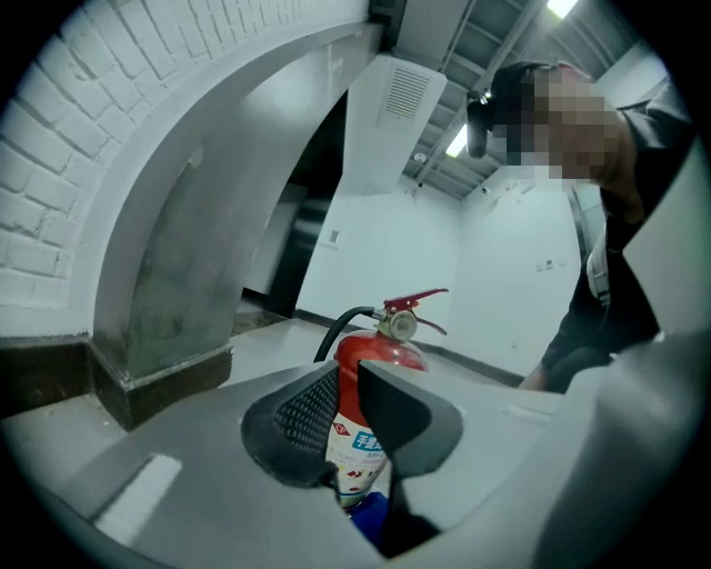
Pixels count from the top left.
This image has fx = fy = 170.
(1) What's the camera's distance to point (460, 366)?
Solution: About 1933 mm from the camera.
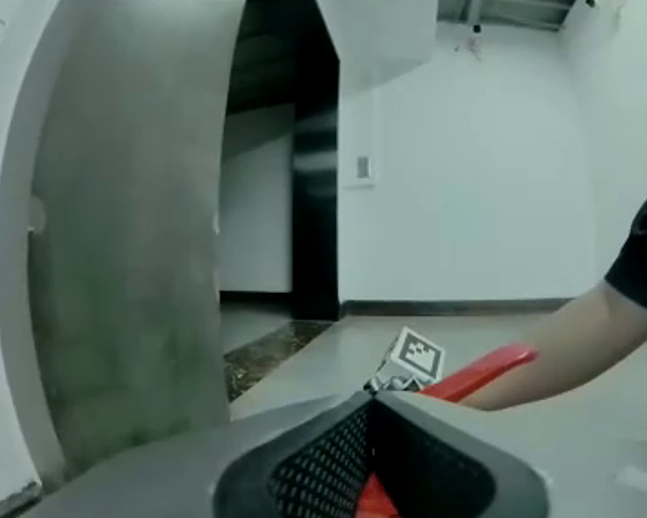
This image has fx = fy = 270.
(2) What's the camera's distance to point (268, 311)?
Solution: About 2968 mm from the camera.
